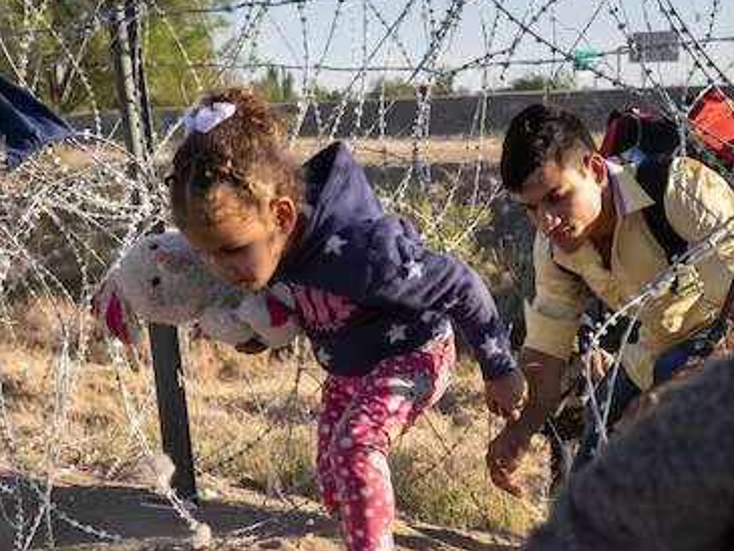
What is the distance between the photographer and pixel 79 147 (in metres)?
4.79

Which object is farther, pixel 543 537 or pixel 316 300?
pixel 316 300

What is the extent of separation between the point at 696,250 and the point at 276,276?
1350 mm

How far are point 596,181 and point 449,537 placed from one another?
6.51 ft

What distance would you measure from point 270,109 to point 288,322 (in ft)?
1.87

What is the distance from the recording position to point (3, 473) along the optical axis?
6566 mm

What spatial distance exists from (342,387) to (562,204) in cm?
80

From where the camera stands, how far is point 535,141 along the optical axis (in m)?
3.88

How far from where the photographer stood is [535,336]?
14.6 feet

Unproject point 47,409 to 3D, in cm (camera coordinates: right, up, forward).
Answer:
(-183, -78, 897)

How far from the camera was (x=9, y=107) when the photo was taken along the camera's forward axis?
427 cm

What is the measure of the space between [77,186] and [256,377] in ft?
22.6

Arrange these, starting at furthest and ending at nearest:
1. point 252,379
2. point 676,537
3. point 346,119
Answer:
point 346,119
point 252,379
point 676,537

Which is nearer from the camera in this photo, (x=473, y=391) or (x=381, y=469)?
(x=381, y=469)

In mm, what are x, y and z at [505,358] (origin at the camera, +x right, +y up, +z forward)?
(371, -223, 4030)

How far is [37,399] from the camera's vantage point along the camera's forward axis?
9.66m

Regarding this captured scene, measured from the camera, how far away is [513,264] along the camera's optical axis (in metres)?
14.5

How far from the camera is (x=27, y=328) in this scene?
13.4 m

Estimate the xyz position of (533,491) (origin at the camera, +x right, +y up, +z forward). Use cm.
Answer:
(82, -107, 738)

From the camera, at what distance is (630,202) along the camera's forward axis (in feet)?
13.1

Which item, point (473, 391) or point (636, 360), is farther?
point (473, 391)

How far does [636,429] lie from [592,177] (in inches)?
124

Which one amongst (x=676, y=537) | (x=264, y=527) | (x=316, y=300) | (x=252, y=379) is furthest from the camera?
(x=252, y=379)
